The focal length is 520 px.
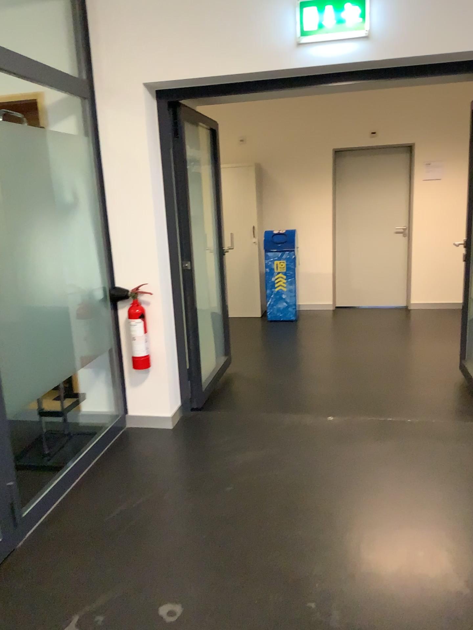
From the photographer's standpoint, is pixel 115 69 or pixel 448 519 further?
pixel 115 69

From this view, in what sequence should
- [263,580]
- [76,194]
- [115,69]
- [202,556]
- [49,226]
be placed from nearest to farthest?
[263,580] → [202,556] → [49,226] → [115,69] → [76,194]

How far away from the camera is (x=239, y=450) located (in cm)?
300

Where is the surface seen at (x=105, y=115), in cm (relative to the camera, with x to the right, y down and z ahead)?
(-73, -109, 296)

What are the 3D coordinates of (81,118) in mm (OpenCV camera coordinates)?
(-883, -1090, 3006)

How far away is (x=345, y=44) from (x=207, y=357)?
244 centimetres

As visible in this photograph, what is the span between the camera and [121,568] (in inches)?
81.7

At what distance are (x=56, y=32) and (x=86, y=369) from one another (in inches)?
78.4

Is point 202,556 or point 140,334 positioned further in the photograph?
point 140,334

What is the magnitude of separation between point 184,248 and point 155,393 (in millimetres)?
951

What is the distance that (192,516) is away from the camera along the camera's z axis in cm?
238

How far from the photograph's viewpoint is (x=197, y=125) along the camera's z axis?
3693mm

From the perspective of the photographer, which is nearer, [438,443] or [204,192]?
[438,443]

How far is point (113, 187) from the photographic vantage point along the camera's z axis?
3041 mm

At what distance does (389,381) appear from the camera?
4.04m

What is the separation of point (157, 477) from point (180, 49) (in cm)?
229

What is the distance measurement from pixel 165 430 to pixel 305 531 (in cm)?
131

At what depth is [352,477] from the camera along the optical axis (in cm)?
263

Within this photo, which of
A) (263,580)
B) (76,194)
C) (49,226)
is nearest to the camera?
(263,580)

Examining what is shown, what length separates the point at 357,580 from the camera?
1.94 meters

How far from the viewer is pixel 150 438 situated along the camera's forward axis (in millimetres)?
3199

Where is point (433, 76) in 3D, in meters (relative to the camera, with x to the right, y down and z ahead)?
(1.16, -1.36, 3.08)

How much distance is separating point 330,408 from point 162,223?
1650 mm
